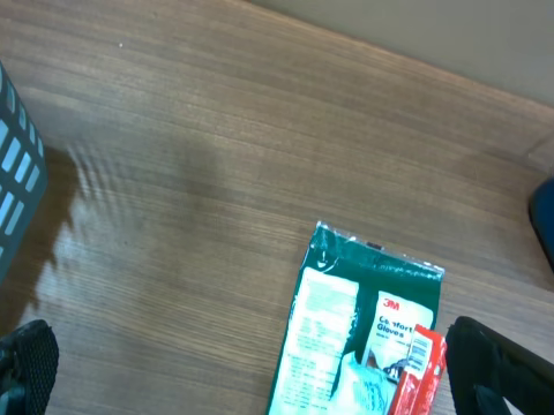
Q: Depth reading at the spot at pixel column 324, row 352? Roughly is fine.
A: 13 inches
Q: Determine whether the spot at pixel column 469, row 382 or the spot at pixel column 159, row 158 is closer to the camera.
A: the spot at pixel column 469, row 382
Q: Compute the depth of the spot at pixel column 519, row 203 in camera coordinates. Roughly is fine.
A: 17 inches
Q: Depth comparison between the spot at pixel column 121, row 206 and the spot at pixel column 287, row 105: which is farther?
A: the spot at pixel column 287, row 105
Q: Give the depth of the spot at pixel column 104, row 210 relative to the camera. Roughly is fine.
A: 13 inches
